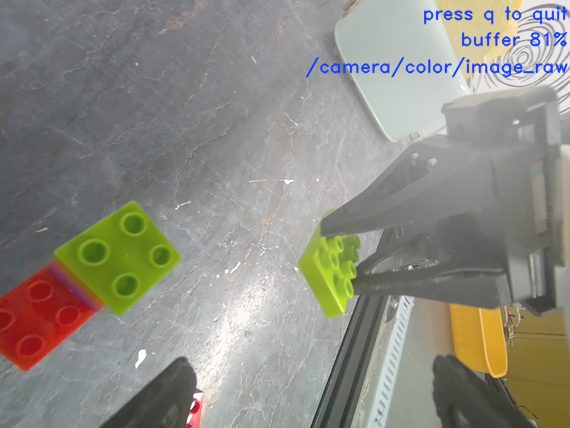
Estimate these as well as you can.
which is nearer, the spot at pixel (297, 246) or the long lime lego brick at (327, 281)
long lime lego brick at (327, 281)

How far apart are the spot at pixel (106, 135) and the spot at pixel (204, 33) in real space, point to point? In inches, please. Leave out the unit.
6.3

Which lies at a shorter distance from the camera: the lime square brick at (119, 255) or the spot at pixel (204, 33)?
lime square brick at (119, 255)

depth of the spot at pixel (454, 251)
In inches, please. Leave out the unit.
5.3

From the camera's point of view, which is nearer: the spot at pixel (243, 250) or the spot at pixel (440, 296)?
spot at pixel (440, 296)

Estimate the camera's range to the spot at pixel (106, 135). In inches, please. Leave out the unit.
9.0

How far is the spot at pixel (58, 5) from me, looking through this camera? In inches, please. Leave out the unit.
9.0

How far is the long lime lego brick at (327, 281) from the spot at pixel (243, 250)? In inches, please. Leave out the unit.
6.6

